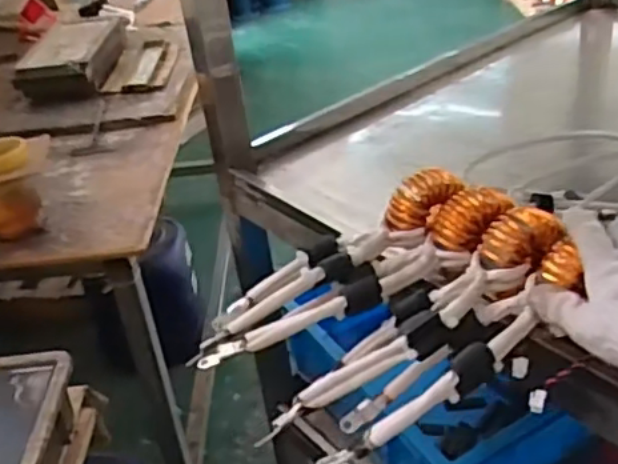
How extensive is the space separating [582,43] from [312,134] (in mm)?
626

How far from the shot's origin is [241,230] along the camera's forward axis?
3.197ft

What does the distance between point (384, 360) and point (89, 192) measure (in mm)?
946

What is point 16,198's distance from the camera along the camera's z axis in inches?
45.45

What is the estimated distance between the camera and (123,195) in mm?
1349

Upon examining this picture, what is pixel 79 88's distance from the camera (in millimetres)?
1673

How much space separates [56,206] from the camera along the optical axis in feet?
4.194

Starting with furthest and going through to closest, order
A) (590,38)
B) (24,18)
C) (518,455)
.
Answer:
(24,18) → (590,38) → (518,455)

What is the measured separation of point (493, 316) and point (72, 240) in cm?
79.1

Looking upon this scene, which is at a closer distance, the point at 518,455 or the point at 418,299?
the point at 418,299

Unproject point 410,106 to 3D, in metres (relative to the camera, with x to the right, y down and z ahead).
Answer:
(0.145, -0.180, 1.068)

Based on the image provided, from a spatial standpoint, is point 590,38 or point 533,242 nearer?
point 533,242

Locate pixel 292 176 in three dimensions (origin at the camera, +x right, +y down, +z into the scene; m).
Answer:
(-0.021, -0.068, 0.922)

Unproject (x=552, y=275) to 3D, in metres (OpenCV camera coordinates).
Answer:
(0.185, 0.033, 0.571)

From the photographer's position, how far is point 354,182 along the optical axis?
0.909 meters

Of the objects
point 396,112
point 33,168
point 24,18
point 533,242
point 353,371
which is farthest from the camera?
point 24,18

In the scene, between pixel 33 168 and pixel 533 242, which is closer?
pixel 533 242

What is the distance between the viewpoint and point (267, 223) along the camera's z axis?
0.876 metres

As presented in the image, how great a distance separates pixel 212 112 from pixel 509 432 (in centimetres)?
51.1

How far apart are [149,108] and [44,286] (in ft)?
3.290

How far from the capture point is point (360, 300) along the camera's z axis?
0.598 metres

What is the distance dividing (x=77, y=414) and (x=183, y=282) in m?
1.182

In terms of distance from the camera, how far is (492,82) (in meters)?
1.095
